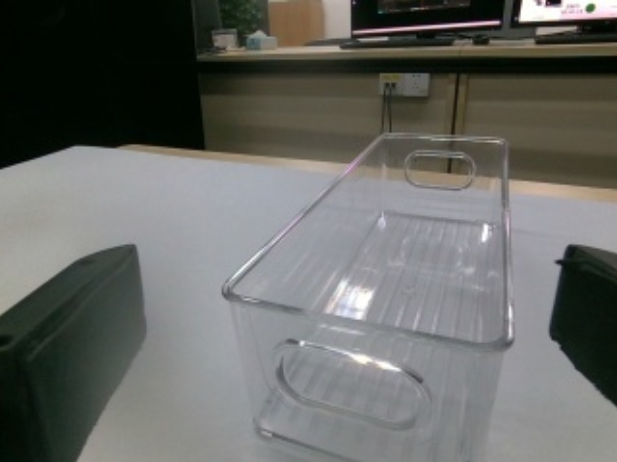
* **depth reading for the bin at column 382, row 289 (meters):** 0.28
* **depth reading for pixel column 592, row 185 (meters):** 1.40
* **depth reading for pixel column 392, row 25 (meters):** 1.75
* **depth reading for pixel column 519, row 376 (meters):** 0.21
